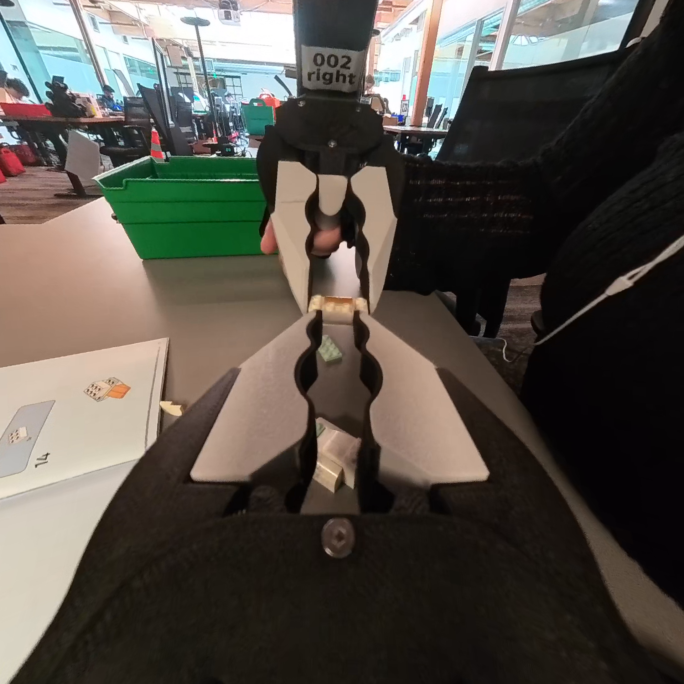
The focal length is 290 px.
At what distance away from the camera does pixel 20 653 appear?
0.106 metres

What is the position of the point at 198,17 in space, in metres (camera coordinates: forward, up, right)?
(3.885, 4.387, -1.937)

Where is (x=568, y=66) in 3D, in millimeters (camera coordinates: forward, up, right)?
(595, 572, 469)

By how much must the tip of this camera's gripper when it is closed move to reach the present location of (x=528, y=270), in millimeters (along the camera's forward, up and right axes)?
(188, 70, 221)

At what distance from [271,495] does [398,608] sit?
2.9 centimetres

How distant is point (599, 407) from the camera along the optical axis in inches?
6.56

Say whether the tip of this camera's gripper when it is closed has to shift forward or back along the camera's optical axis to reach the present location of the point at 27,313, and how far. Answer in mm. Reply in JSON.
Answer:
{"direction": "forward", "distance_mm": 142}

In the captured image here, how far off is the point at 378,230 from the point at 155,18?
7.586 metres

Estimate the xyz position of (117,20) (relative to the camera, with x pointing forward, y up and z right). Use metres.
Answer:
(4.656, 5.217, -3.650)

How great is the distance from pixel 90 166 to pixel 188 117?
233.5 cm

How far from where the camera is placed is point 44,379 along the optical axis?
22.1 centimetres

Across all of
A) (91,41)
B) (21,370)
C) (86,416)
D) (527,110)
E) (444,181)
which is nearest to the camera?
(86,416)

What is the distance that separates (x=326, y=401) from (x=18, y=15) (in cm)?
768.7

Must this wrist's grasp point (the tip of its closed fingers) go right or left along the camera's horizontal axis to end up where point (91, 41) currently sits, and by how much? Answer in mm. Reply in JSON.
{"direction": "left", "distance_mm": 3980}

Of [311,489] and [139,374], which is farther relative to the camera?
[139,374]

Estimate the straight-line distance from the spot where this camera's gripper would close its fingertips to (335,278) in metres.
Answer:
0.242

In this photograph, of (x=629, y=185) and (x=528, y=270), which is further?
(x=528, y=270)

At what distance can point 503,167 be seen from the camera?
0.299 meters

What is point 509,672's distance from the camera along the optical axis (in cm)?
3.7

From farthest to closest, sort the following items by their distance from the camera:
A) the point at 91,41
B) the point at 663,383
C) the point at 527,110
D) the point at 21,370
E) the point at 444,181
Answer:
the point at 91,41 > the point at 527,110 > the point at 444,181 > the point at 21,370 > the point at 663,383

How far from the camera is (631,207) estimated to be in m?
0.181

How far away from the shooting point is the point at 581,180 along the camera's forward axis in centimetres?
26.4

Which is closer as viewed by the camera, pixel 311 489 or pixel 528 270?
pixel 311 489

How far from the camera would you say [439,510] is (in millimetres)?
62

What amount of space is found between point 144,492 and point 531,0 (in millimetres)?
7046

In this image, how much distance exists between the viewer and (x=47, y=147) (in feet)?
13.512

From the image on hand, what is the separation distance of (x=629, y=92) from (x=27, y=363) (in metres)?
0.524
